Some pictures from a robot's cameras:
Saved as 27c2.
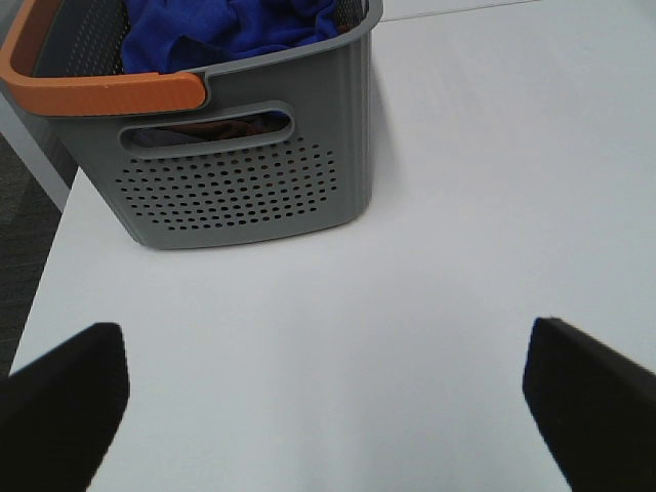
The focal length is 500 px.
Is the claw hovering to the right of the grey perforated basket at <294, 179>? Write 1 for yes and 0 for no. 1
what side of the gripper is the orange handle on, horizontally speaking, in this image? Left
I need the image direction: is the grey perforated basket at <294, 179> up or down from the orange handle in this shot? Down
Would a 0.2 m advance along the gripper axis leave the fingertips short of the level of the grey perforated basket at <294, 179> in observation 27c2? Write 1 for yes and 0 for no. 1
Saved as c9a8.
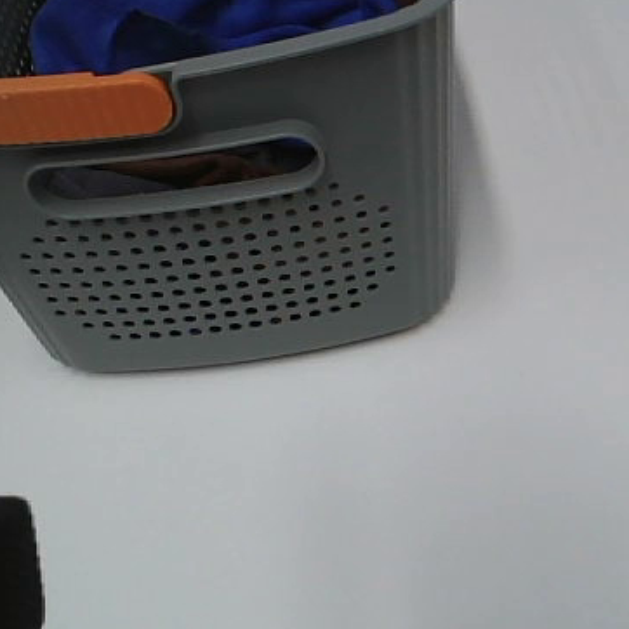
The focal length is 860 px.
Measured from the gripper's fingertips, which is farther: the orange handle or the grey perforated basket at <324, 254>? The grey perforated basket
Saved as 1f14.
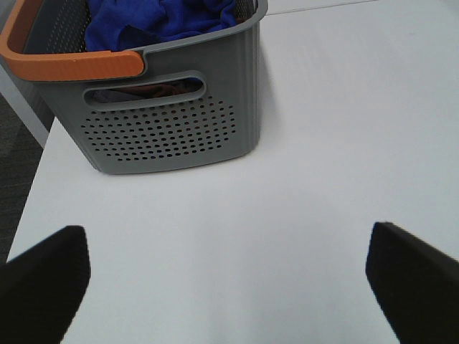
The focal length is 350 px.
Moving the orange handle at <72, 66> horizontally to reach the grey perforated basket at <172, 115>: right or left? Right
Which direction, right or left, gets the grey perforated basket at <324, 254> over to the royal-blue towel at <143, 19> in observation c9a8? Left
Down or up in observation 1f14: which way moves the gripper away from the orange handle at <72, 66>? Down
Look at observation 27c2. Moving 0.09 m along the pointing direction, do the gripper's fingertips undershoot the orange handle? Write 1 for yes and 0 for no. 1
